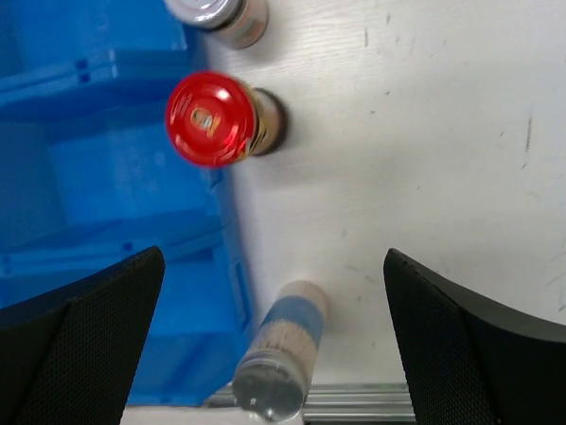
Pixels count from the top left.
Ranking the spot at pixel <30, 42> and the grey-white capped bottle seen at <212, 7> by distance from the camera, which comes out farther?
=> The spot at pixel <30, 42>.
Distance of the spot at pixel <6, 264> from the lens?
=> Roughly 0.352 m.
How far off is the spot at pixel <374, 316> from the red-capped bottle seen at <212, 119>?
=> Roughly 0.273 m.
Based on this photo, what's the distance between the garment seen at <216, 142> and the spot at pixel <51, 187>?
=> No garment in view.
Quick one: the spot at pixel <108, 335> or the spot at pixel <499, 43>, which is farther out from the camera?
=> The spot at pixel <499, 43>.
